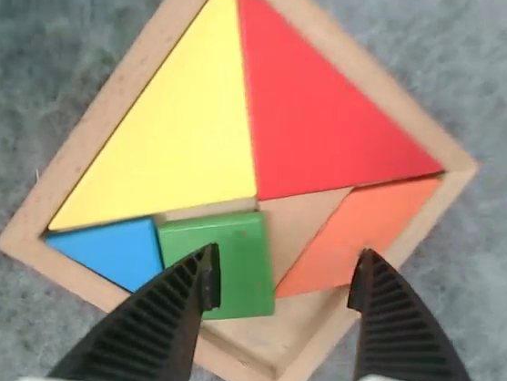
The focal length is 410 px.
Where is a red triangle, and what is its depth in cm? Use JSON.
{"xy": [322, 139], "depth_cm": 14.0}
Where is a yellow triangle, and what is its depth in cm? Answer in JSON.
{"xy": [177, 153], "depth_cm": 13.6}
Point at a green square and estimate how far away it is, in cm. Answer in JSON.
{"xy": [248, 289], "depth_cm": 14.6}
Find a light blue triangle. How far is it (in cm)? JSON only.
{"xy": [122, 251], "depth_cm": 14.0}
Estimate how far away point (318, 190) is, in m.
0.144
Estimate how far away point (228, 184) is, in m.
0.140
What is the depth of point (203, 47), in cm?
12.9
